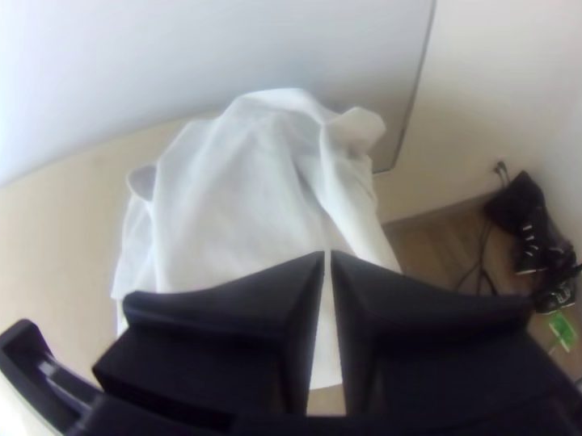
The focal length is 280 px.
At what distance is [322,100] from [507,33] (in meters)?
0.495

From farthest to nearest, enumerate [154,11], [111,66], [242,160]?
[111,66], [154,11], [242,160]

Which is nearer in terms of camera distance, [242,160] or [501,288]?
[242,160]

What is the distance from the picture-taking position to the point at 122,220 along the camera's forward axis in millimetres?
277

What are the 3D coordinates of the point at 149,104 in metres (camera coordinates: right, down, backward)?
(-0.272, -0.200, -0.442)

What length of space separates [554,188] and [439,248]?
706mm

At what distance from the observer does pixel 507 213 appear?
1051 millimetres

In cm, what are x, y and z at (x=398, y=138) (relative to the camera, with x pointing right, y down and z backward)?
(28.0, -20.6, -66.5)

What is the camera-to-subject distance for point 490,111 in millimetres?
619

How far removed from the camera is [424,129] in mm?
649

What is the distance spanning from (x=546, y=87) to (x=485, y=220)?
744 millimetres

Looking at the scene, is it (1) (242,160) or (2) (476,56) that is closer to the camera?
(1) (242,160)

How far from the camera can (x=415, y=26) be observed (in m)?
0.395

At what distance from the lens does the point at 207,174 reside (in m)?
0.225

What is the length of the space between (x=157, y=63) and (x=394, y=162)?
65.5 cm

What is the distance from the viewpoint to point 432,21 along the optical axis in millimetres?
385

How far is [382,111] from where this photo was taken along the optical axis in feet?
1.893

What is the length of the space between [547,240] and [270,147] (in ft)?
4.580

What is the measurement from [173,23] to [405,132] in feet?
1.938

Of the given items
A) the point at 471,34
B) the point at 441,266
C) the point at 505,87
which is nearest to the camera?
the point at 471,34

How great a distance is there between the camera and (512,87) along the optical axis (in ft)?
1.778

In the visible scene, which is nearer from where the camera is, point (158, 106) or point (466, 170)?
point (158, 106)

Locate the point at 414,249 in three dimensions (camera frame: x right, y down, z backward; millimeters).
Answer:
(518, 143, -1097)
